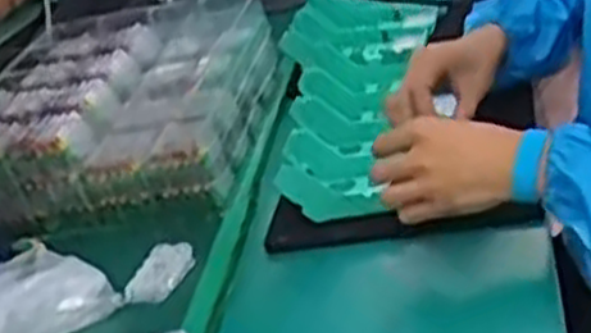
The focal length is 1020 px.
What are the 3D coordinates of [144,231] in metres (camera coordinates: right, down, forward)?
(-0.142, 0.062, 0.987)

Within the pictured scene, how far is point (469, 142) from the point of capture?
2.599ft

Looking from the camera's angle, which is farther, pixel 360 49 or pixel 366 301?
pixel 360 49

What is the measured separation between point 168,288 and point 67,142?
0.195 meters

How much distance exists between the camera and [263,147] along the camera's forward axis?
110.3cm

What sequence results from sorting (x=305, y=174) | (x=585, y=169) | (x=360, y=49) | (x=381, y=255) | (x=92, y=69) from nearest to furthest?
(x=585, y=169) < (x=381, y=255) < (x=305, y=174) < (x=92, y=69) < (x=360, y=49)

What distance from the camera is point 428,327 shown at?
2.481ft

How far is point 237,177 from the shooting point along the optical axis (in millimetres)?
1024

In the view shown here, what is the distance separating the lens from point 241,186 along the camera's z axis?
1005 mm

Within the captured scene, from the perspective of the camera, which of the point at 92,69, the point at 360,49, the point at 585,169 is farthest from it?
the point at 360,49

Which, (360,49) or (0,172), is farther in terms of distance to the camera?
(360,49)

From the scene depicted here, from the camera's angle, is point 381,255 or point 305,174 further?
point 305,174

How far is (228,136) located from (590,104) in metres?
0.362

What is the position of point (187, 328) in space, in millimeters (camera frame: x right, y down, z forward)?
(-82, 125, 791)

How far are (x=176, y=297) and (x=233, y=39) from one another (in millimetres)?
401

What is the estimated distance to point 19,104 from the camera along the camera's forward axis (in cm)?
105.7

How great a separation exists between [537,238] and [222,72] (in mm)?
372

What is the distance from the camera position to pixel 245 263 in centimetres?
89.2

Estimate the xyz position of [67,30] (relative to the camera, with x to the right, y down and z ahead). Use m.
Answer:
(-0.265, -0.159, 1.249)

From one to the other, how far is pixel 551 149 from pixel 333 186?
0.243m

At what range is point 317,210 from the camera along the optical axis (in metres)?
0.907

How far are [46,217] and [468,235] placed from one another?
16.22 inches

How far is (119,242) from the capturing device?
39.46 inches
